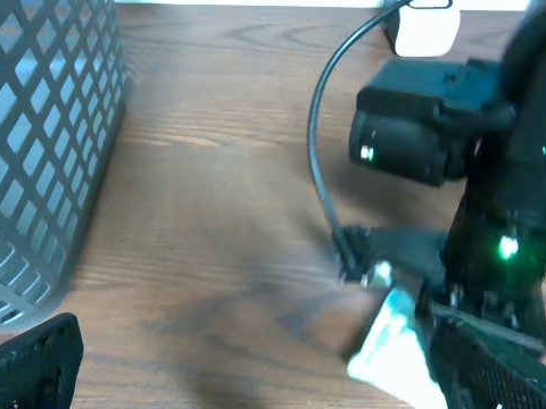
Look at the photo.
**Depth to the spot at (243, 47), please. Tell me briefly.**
Looking through the camera, the spot at (243, 47) is about 570 mm away.

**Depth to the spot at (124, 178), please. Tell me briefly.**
Looking through the camera, the spot at (124, 178) is about 408 mm away.

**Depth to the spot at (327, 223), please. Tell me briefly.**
Looking through the camera, the spot at (327, 223) is about 394 mm away.

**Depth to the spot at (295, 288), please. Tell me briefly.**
Looking through the camera, the spot at (295, 288) is about 351 mm away.

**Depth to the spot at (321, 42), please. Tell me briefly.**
Looking through the camera, the spot at (321, 42) is about 586 mm away.

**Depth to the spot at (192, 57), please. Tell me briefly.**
Looking through the camera, the spot at (192, 57) is about 548 mm away.

